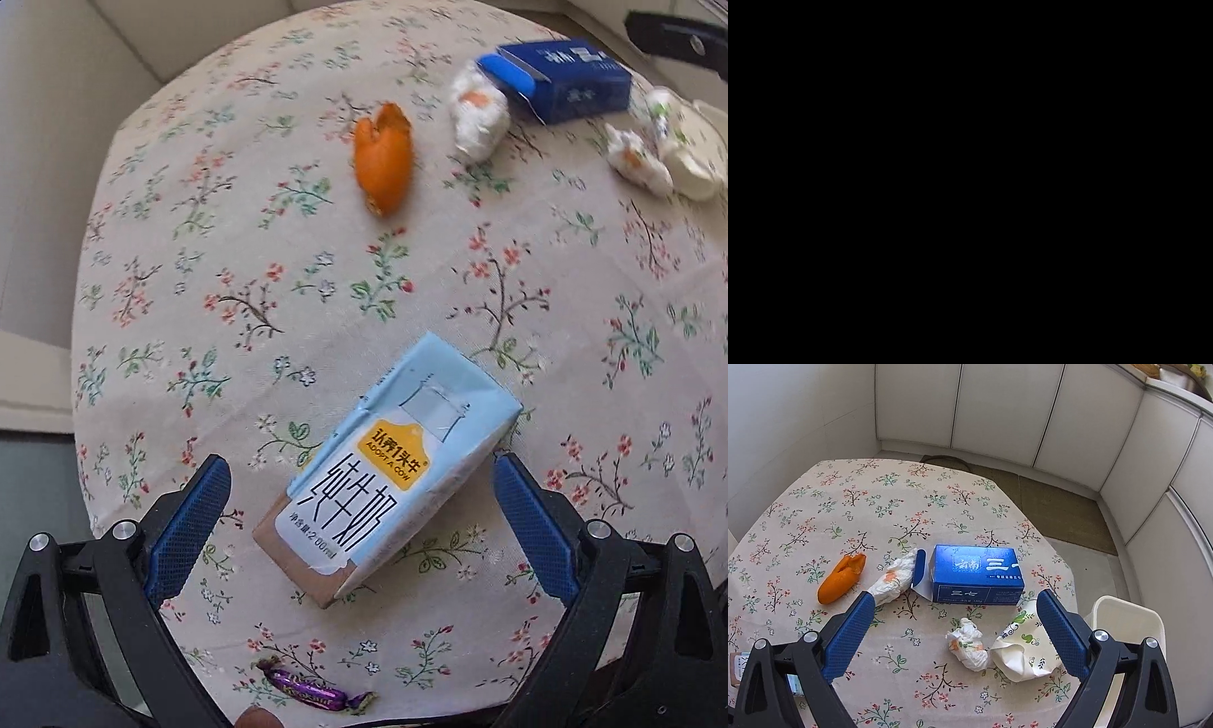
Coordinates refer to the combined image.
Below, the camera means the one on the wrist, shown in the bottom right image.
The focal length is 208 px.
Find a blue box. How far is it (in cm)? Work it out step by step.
Pixel: (977, 580)
Edges: (929, 573), (1022, 577)
Apparent size = √((1022 - 929)² + (577 - 573)²) = 93 px
Physical size ≈ 10.9 cm
Distance from the camera = focal length × physical size / apparent size = 208 × 10.9 / 93 = 24.4 cm
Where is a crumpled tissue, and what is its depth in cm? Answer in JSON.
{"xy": [968, 642], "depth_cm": 18.9}
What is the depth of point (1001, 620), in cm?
23.3
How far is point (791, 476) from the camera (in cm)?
47.7
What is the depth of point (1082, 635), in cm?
6.6
